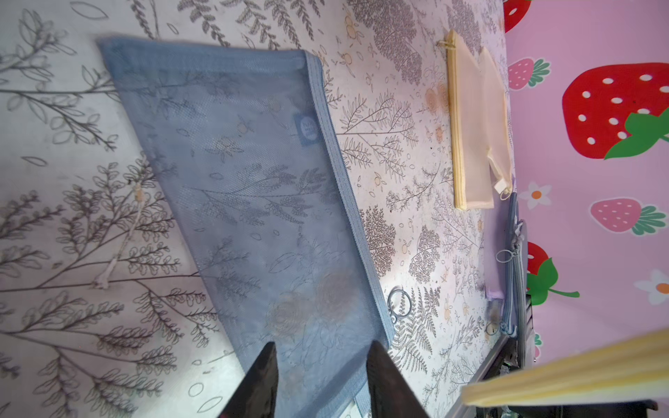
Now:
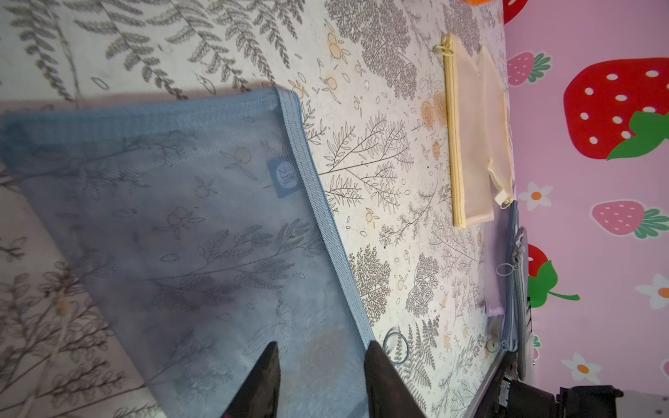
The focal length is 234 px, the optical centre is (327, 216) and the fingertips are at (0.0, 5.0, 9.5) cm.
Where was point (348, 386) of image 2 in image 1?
[356, 326]
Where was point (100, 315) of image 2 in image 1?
[165, 208]
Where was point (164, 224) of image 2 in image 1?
[213, 148]
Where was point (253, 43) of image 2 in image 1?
[285, 15]
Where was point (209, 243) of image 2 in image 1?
[246, 172]
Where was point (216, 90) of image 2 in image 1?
[255, 48]
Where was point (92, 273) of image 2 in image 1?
[161, 174]
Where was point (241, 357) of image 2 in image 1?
[268, 274]
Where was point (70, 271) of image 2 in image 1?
[146, 168]
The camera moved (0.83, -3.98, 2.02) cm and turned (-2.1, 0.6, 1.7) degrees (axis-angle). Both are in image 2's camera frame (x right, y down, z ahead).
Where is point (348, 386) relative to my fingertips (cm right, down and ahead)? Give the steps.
Same point in image 1: (356, 326)
Lens distortion: small
With the camera's turn undone = (356, 326) rotated by (2.1, -0.6, -1.7) degrees = (356, 315)
Parallax in y = 315 - 386 = -71 px
Pixels from centre = 315 - 216 = 99 px
Depth = (focal length × move down - pixels from centre × move ahead) / parallax = (234 × (-3.98) - 99 × 2.02) / (-71) = (-931.32 - 199.98) / (-71) = -1131.3 / (-71) = 15.9 cm
Right of the camera ≈ 1.5 cm
Down from the camera ≈ 10.8 cm
Offset = (right, down, depth) - fingertips = (1.5, 10.8, 15.9) - (0.0, 5.0, 9.5) = (1.5, 5.8, 6.4) cm
Is that point where the fingertips would close? no
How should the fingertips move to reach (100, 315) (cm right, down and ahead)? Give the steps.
Same point in image 1: (165, 208)
Lens distortion: small
With the camera's turn undone = (165, 208) rotated by (2.1, -0.6, -1.7) degrees = (161, 204)
Parallax in y = 204 - 315 = -111 px
Pixels from centre = 204 - 216 = -12 px
Depth = (focal length × move down - pixels from centre × move ahead) / parallax = (234 × (-3.98) - (-12) × 2.02) / (-111) = (-931.32 - (-24.24)) / (-111) = -907.08 / (-111) = 8.2 cm
Right of the camera ≈ -7.9 cm
Down from the camera ≈ 3.2 cm
Offset = (right, down, depth) - fingertips = (-7.9, 3.2, 8.2) - (0.0, 5.0, 9.5) = (-7.9, -1.8, -1.3) cm
Is that point where the fingertips would close? no
